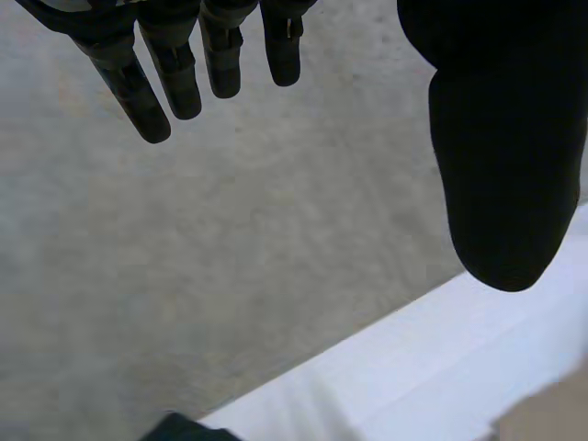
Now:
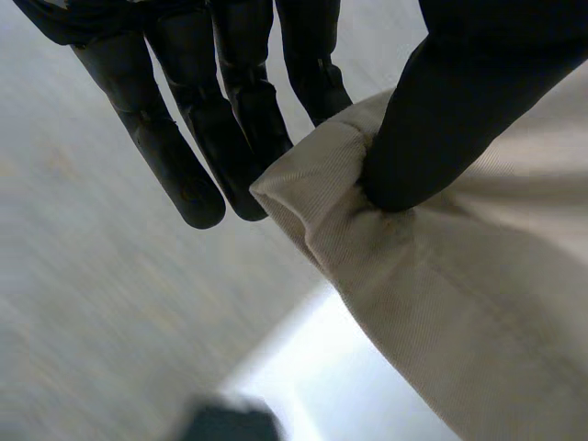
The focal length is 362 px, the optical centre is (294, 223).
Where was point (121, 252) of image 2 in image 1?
[141, 196]
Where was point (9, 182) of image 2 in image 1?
[56, 87]
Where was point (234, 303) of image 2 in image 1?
[243, 296]
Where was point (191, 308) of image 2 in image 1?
[194, 284]
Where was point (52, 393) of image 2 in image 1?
[13, 328]
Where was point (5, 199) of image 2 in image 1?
[45, 103]
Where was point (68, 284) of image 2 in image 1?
[74, 212]
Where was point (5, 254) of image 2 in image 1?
[23, 159]
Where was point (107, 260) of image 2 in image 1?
[122, 200]
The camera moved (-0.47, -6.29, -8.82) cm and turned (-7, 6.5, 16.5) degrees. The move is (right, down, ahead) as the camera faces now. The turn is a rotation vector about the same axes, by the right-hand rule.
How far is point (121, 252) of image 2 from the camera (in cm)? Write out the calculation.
In image 1: (141, 196)
Lens distortion: small
With the camera's turn undone = (141, 196) rotated by (7, -6.5, -16.5) degrees = (81, 203)
Parallax in y = 203 - 252 = -49 px
Pixels from centre = 203 - 223 = -20 px
Depth = (focal length · move down - pixels from centre · move ahead) / parallax = (362 · (-6.29) - (-20) · (-8.82)) / (-49) = (-2276.98 - 176.4) / (-49) = -2453.38 / (-49) = 50.1 cm
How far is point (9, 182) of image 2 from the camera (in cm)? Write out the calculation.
In image 1: (56, 87)
Lens distortion: small
With the camera's turn undone = (56, 87) rotated by (7, -6.5, -16.5) degrees = (-62, 111)
Parallax in x = -62 - 9 = -71 px
Pixels from centre = -62 - 294 = -356 px
Depth = (focal length · move right - pixels from centre · move ahead) / parallax = (362 · (-0.47) - (-356) · (-8.82)) / (-71) = (-170.14 - 3139.92) / (-71) = -3310.06 / (-71) = 46.6 cm
